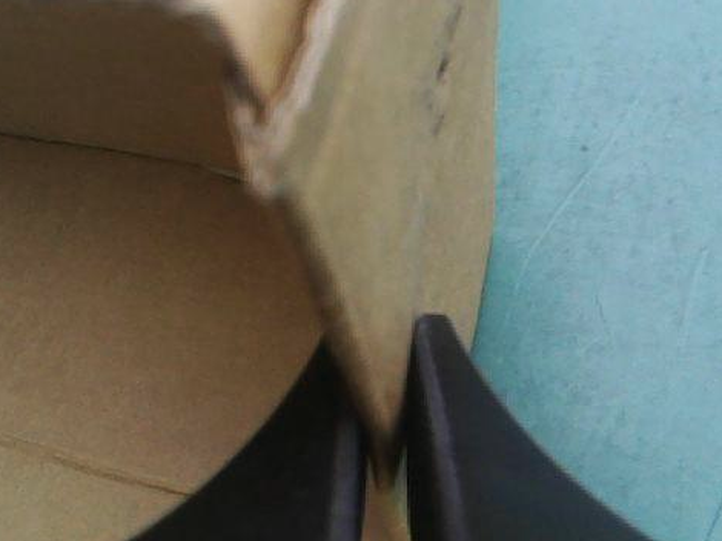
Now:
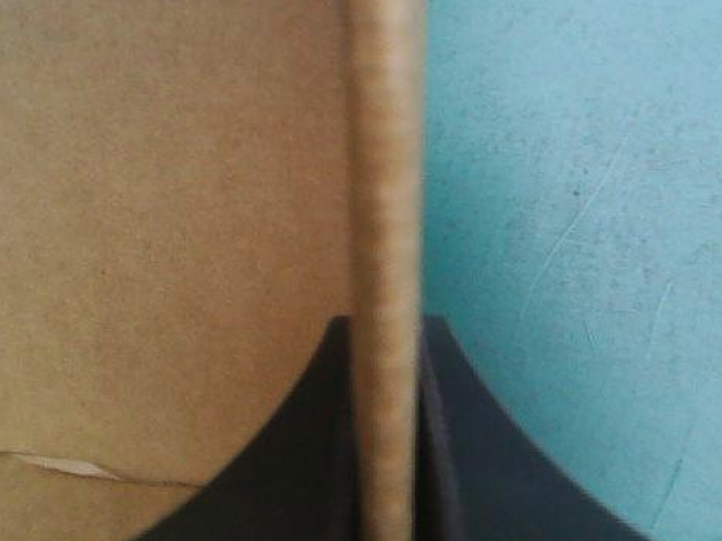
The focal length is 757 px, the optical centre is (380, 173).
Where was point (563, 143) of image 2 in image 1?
[568, 94]
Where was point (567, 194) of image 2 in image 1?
[573, 149]
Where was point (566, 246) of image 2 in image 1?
[572, 208]
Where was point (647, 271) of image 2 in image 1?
[675, 236]
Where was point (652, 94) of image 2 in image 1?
[672, 41]
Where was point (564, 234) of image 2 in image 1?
[570, 194]
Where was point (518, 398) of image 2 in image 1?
[511, 393]
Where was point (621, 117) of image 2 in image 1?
[637, 66]
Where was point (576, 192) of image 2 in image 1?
[584, 148]
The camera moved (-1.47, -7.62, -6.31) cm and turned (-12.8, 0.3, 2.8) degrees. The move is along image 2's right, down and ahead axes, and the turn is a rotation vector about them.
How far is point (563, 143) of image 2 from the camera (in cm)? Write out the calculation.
Match in image 1: (568, 94)
Lens distortion: small
With the camera's turn undone = (568, 94) rotated by (12.8, -0.3, -2.8) degrees = (565, -94)
Parallax in y = -94 - 143 = -237 px
Pixels from centre = -94 - 173 = -267 px
Depth = (focal length * move down - pixels from centre * move ahead) / parallax = (757 * (-7.62) - (-267) * (-6.31)) / (-237) = (-5768.34 - 1684.77) / (-237) = -7453.11 / (-237) = 31.4 cm
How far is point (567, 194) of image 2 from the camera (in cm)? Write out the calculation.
Match in image 1: (573, 149)
Lens distortion: small
With the camera's turn undone = (573, 149) rotated by (12.8, -0.3, -2.8) degrees = (570, -34)
Parallax in y = -34 - 194 = -228 px
Pixels from centre = -34 - 173 = -207 px
Depth = (focal length * move down - pixels from centre * move ahead) / parallax = (757 * (-7.62) - (-207) * (-6.31)) / (-228) = (-5768.34 - 1306.17) / (-228) = -7074.51 / (-228) = 31.0 cm
